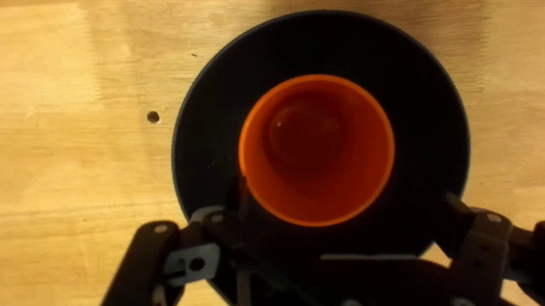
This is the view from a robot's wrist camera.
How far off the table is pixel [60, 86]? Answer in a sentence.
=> It's 0.0 in up.
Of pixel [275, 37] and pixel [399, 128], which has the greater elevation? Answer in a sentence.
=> It's pixel [275, 37].
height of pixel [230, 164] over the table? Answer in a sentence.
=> It's 0.8 in up.
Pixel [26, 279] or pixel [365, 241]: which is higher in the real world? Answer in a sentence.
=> It's pixel [365, 241].
